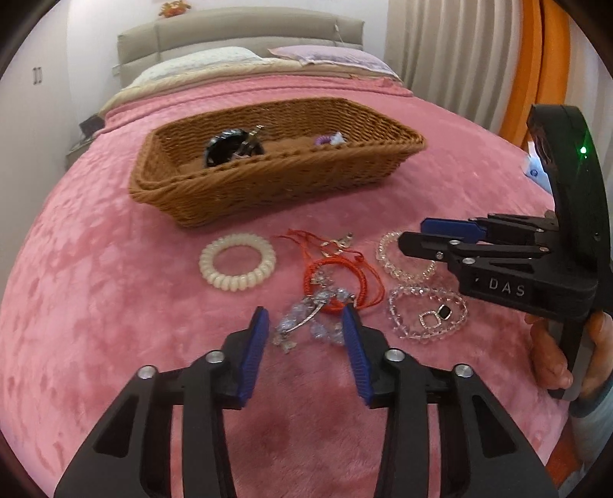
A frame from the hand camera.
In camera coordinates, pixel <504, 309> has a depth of 14.0 cm.
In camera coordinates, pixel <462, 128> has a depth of 62.3 cm.
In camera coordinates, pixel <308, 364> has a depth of 11.6 cm.
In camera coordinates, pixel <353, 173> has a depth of 21.4 cm.
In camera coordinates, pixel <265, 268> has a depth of 15.4 cm.
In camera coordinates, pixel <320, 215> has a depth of 20.1 cm.
